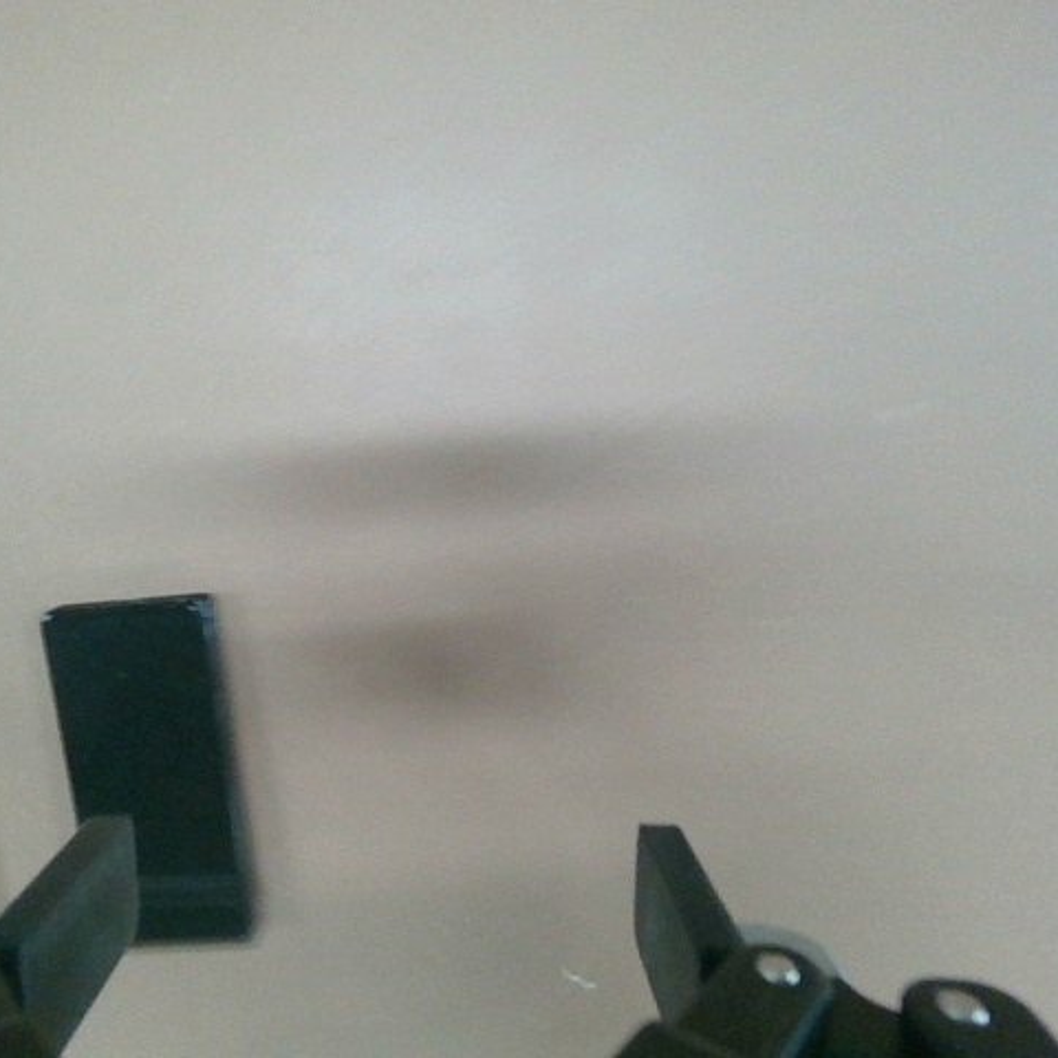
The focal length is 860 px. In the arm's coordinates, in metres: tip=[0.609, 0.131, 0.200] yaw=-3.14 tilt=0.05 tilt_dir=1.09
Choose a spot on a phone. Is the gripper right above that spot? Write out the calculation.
Phone: at (133, 666)
Going straight down, the gripper lands at: (432, 599)
Offset right in the picture ≈ -0.126 m
Offset up in the picture ≈ -0.027 m
Picture right, in the arm's axes = (cos(yaw), sin(yaw)) = (cos(-3.14), sin(-3.14)) = (-1.000, -0.002)
Picture up, in the arm's axes = (-sin(yaw), cos(yaw)) = (0.002, -1.000)
Move = offset right × picture right + offset up × picture up = -0.126 × (-1.000, -0.002) + (-0.027) × (0.002, -1.000) = (0.126, 0.027) m
Goal = tip + move = (0.609, 0.131) + (0.126, 0.027) = (0.735, 0.158) m
Length of the move = √(0.126² + 0.027²) = 0.129 m
Lined up (within 0.02 m)? 0.129 ≥ 0.02, so no
